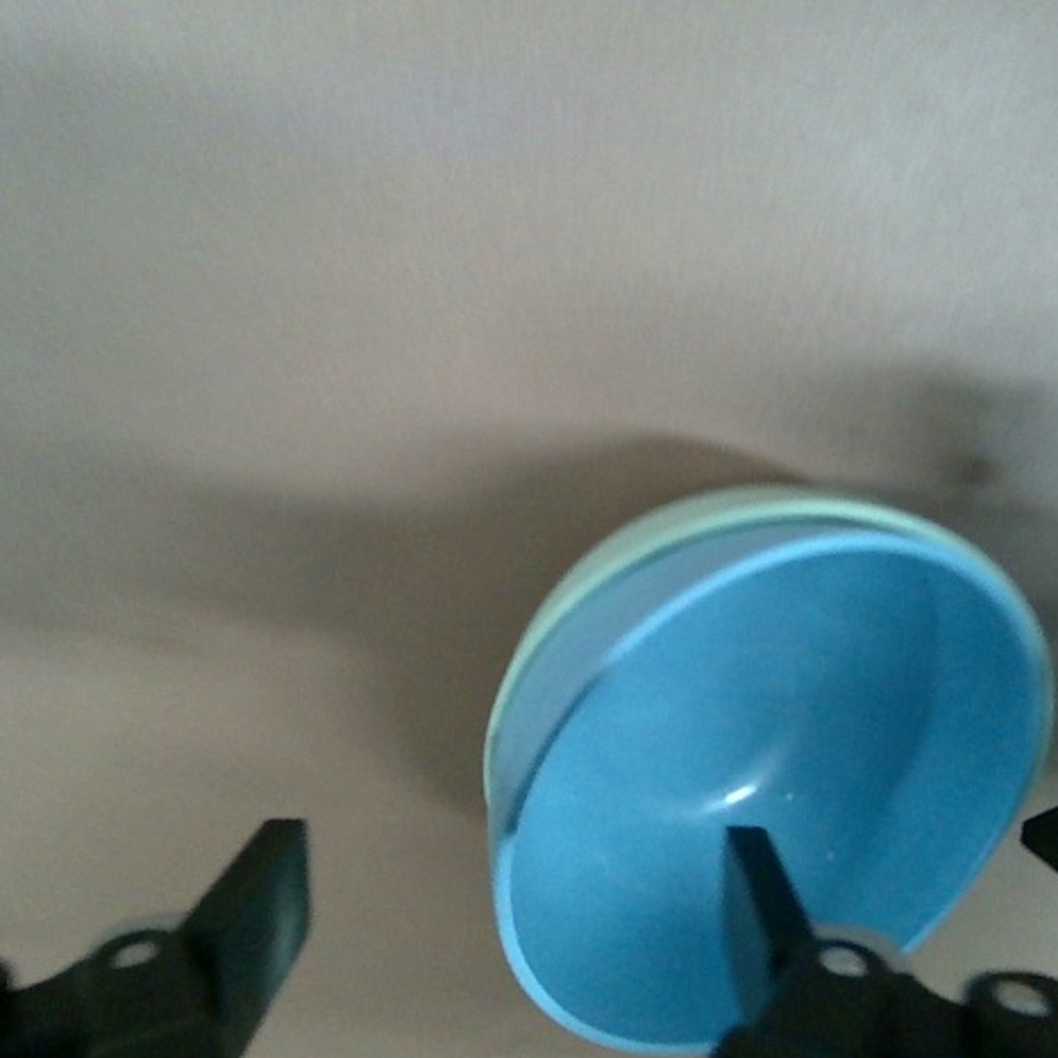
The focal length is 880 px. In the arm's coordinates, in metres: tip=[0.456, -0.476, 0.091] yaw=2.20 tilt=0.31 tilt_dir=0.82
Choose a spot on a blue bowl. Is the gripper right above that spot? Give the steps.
Blue bowl: at (802, 664)
Spot straight below the gripper: (514, 866)
Error right in the image ≈ 0.079 m
Error up in the image ≈ 0.000 m
Image right, in the arm's axes = (cos(yaw), sin(yaw)) = (cos(2.20), sin(2.20)) = (-0.589, 0.808)
Image up, in the arm's axes = (-sin(yaw), cos(yaw)) = (-0.808, -0.589)
Move = error right · image right + error up · image up = 0.079 · (-0.589, 0.808) + 0.000 · (-0.808, -0.589) = (-0.047, 0.064) m
New position = tip + move = (0.456, -0.476) + (-0.047, 0.064) = (0.409, -0.412) m
Length of the move = √((-0.047)² + 0.064²) = 0.079 m
Lined up (within 0.02 m)? 0.079 ≥ 0.02, so no
